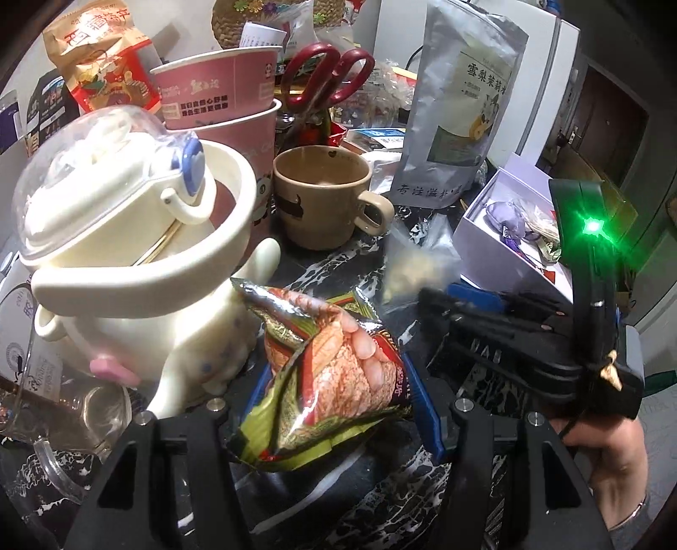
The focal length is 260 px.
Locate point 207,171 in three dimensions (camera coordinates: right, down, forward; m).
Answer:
(-0.052, -0.045, 0.087)

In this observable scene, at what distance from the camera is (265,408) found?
7.2 centimetres

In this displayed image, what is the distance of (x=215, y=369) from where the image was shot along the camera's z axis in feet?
0.304

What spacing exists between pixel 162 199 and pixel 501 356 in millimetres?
149

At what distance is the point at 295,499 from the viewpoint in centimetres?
11.7

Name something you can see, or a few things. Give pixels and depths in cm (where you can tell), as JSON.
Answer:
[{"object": "black marbled desk", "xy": [322, 271], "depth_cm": 22.9}, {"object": "clear domed lid", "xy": [53, 180]}, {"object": "tan ceramic mug", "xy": [326, 199], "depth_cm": 18.7}]

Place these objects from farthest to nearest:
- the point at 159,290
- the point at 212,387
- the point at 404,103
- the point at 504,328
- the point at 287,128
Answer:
the point at 404,103 → the point at 287,128 → the point at 504,328 → the point at 212,387 → the point at 159,290

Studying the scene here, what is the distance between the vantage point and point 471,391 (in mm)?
170

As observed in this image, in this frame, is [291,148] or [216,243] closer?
[216,243]

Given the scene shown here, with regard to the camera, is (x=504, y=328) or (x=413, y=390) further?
(x=504, y=328)

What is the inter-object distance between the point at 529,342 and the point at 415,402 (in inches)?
2.61

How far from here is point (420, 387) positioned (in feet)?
0.284

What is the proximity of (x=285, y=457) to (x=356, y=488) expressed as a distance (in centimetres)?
9.7

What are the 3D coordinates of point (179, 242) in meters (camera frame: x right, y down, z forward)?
(-0.053, -0.015, 0.074)

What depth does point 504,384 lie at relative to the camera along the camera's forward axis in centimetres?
17.4

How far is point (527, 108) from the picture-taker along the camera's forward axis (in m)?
0.347

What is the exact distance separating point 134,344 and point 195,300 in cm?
3.4

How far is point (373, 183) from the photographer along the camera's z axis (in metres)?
0.268
